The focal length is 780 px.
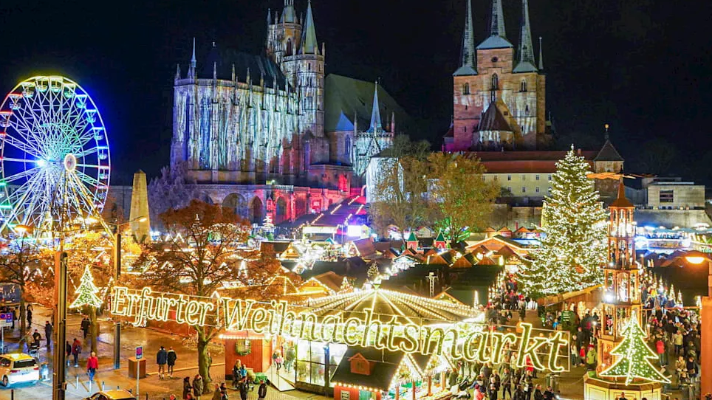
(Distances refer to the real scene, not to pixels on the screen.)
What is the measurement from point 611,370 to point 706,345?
30.8 ft

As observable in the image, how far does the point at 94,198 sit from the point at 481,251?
22.8 m

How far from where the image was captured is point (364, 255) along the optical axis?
163ft

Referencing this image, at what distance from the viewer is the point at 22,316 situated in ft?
95.2

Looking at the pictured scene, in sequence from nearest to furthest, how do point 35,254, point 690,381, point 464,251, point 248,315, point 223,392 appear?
point 248,315 → point 223,392 → point 690,381 → point 35,254 → point 464,251

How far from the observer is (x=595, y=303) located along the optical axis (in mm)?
35837

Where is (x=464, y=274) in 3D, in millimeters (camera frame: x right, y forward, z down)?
(4719, 34412, 3239)

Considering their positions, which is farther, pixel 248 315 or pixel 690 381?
pixel 690 381

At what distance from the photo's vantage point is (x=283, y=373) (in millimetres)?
22687

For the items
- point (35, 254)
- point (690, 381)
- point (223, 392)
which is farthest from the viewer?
point (35, 254)

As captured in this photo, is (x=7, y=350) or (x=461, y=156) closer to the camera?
(x=7, y=350)

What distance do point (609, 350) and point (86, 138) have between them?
81.6 feet

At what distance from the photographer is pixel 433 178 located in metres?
76.1

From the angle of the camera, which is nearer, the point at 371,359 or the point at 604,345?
the point at 371,359

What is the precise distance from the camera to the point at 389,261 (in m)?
45.5

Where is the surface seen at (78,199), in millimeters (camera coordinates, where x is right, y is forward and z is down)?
(-12571, 35337, -14)

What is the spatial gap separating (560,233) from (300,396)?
57.5ft

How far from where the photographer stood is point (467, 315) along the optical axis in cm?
2073

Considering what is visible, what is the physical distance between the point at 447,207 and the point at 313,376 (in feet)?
163

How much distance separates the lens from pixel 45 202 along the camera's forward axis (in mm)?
34225

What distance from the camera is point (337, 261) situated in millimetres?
38052

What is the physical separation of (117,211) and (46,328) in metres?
33.6

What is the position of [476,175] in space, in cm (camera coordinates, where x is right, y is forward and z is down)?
(1104, 7244, -228)
